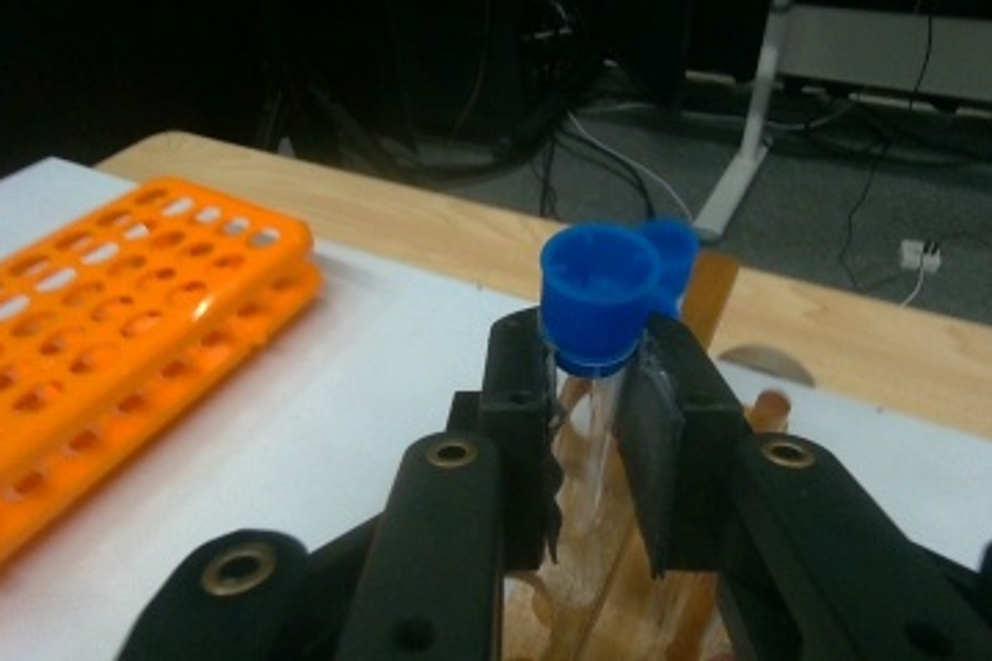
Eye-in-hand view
> Which is the far one, the blue cap at pixel (602, 263) or the orange rack?
A: the blue cap
B: the orange rack
B
> Compute the norm of the vector from the blue cap at pixel (602, 263) to the orange rack at pixel (97, 329).
A: 26 cm
B: 17 cm
A
> What's the physical length of the blue cap at pixel (602, 263)?
A: 8 cm
B: 17 cm
C: 4 cm
D: 2 cm
D
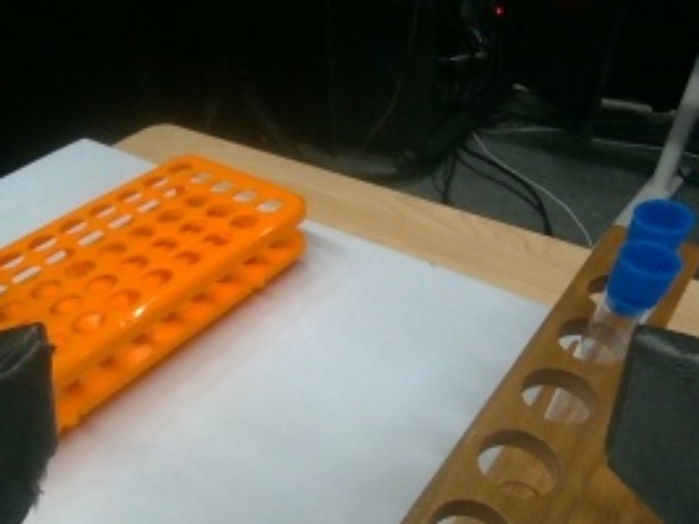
> Which is the far one, the blue cap at pixel (647, 263) or the orange rack?
A: the orange rack
B: the blue cap
A
> Compute the norm of the vector from the orange rack at pixel (140, 268) to the blue cap at pixel (647, 263).
A: 25 cm
B: 41 cm
A
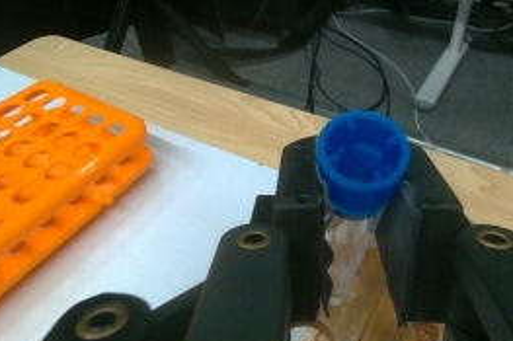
> Which is the far one, the blue cap or the orange rack?
A: the blue cap
B: the orange rack
B
> Compute the norm of the vector from the blue cap at pixel (363, 152) to the orange rack at pixel (2, 186).
A: 28 cm
B: 15 cm
A
